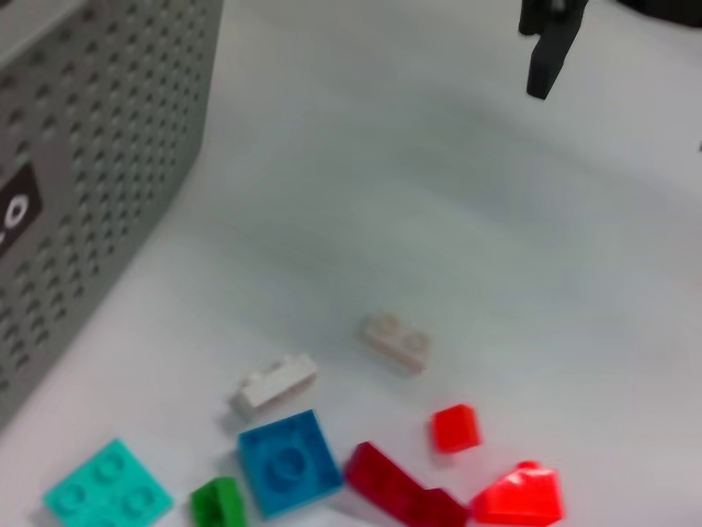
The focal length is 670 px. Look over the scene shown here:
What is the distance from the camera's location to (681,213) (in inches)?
15.81

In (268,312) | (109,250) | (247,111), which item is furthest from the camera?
(247,111)

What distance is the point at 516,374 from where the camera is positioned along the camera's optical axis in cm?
31.0

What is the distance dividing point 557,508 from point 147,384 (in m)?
0.167

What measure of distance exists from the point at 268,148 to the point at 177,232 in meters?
0.072

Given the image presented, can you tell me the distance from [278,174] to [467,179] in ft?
0.353

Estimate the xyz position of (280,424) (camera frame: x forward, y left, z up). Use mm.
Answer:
(259, 25, -61)

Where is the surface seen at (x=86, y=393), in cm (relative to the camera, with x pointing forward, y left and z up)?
(25.7, 9.8, -4.8)

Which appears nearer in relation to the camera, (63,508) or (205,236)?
(63,508)

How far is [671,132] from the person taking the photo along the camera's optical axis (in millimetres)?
445

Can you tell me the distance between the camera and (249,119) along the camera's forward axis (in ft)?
1.170

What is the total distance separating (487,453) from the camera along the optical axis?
0.934ft

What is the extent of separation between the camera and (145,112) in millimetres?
229

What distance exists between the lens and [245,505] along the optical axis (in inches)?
9.78

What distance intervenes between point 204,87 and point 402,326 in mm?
134

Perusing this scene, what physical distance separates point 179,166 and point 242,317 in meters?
0.072

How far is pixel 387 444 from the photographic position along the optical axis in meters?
0.276

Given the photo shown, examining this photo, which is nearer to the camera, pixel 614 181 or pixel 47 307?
pixel 47 307

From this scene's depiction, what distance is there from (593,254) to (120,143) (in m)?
0.256

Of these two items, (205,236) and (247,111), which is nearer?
(205,236)

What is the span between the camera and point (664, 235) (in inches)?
15.23

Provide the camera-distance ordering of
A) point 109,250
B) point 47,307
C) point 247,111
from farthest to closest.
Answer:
point 247,111 > point 109,250 > point 47,307

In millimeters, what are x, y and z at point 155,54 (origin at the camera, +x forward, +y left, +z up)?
(218, 61, 69)
